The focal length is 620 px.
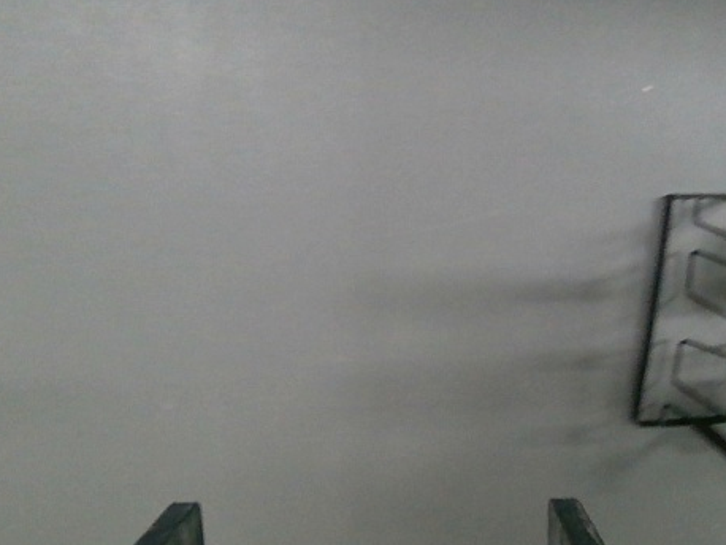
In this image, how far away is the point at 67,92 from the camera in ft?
1.635

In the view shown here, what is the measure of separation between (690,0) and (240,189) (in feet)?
1.333

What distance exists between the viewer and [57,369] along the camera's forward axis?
1.787ft

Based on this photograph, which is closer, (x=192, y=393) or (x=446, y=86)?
(x=446, y=86)

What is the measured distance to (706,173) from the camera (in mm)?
535

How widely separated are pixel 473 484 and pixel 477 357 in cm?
13.3

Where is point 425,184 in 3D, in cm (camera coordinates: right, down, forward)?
(5.4, -7.4, 52.5)

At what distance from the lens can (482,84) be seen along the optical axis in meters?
0.509

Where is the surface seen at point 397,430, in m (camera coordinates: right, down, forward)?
(0.032, 0.149, 0.572)

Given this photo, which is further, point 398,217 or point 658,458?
point 658,458

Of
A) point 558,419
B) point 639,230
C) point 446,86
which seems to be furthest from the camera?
point 558,419

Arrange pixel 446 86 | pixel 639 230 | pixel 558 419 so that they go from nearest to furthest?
pixel 446 86 → pixel 639 230 → pixel 558 419

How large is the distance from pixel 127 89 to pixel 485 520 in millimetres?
506

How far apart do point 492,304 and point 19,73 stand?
1.374ft

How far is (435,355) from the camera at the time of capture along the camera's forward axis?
0.558 m

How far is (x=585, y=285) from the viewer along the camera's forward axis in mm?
551

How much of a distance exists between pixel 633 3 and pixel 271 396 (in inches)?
17.99

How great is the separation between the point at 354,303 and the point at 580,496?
1.021ft

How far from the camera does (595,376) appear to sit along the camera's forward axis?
0.571m

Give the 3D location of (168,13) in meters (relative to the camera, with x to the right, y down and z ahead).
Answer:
(-0.145, -0.195, 0.489)

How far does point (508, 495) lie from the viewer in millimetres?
594

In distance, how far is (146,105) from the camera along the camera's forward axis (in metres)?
0.502

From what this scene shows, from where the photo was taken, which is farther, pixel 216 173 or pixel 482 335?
pixel 482 335
